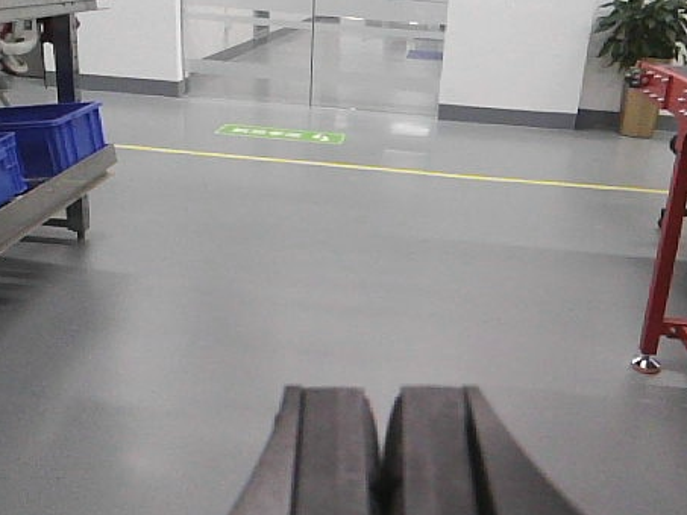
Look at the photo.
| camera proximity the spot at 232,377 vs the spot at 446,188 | the spot at 232,377 |
